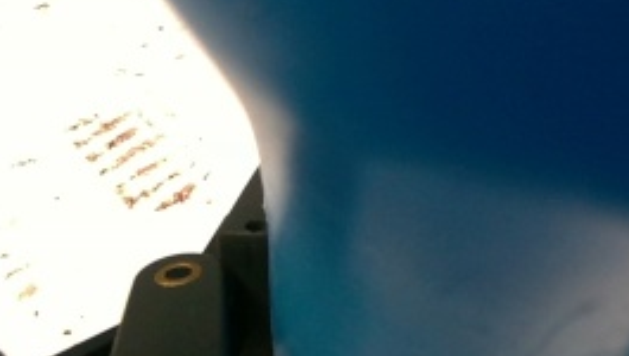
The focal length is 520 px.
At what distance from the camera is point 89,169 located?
0.213 metres

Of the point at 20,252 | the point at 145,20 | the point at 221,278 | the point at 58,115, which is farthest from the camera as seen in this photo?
the point at 145,20

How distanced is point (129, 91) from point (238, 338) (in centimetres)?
18.8

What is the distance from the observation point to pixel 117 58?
267mm

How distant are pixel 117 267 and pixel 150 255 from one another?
11mm

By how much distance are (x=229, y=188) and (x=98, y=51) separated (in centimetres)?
12.4

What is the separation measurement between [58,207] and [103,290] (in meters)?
0.044

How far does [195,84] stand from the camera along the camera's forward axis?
248 mm

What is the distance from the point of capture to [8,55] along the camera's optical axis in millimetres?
274

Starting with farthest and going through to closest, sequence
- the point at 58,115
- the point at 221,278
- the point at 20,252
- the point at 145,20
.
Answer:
the point at 145,20 > the point at 58,115 > the point at 20,252 > the point at 221,278

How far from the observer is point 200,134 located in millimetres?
224

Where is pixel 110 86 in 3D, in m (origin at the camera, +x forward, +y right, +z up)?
(0.251, -0.093, 0.043)

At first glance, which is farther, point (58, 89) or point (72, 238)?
point (58, 89)

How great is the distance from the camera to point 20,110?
242 millimetres

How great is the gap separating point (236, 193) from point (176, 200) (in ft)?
0.070

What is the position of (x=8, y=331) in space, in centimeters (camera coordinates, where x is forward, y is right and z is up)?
(16.8, -9.0, -4.5)

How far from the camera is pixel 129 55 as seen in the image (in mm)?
268

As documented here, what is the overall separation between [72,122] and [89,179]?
1.53 inches

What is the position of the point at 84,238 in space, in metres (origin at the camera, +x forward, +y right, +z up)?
(0.190, -0.078, -0.021)

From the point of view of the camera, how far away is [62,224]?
0.640 feet

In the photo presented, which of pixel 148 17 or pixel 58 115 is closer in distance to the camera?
pixel 58 115

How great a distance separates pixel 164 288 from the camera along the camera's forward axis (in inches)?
2.98
